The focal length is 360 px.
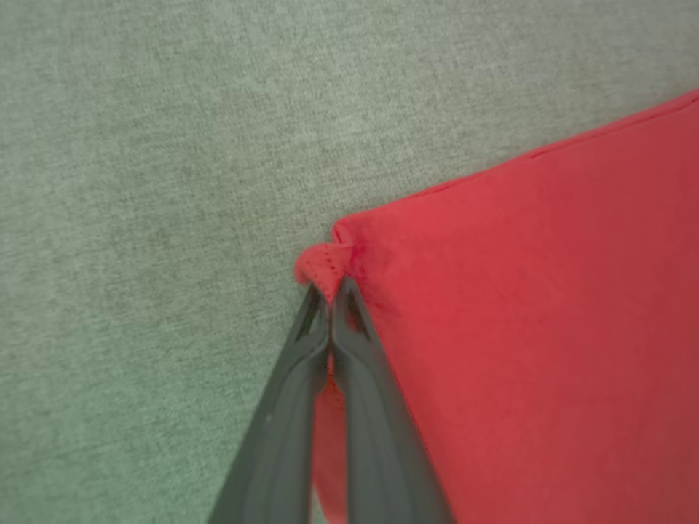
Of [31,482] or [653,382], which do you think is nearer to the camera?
[31,482]

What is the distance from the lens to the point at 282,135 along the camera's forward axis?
0.108m

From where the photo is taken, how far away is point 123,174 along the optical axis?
98mm

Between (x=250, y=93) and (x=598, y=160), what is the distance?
11.8cm

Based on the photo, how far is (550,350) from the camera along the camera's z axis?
0.112 m

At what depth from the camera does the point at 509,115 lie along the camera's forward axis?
4.87 inches

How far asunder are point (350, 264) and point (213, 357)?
47mm

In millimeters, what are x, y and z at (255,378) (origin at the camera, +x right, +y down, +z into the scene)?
(-27, 33, 98)

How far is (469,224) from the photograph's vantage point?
11.3 cm

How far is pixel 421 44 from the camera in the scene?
0.121 meters

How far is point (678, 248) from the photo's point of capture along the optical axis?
12.5 centimetres

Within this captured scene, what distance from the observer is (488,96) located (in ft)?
0.404

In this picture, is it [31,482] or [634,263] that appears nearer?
[31,482]

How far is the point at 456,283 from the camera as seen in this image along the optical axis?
11.0 centimetres

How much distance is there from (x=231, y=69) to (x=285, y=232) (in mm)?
54

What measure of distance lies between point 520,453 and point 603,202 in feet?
0.284

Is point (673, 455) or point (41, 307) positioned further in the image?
point (673, 455)

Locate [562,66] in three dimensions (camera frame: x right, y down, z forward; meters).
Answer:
(0.076, -0.070, 0.131)

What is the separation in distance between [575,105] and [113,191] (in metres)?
0.155

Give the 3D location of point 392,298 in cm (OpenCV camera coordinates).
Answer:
(1.3, 1.1, 10.5)

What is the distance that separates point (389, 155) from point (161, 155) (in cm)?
6.8
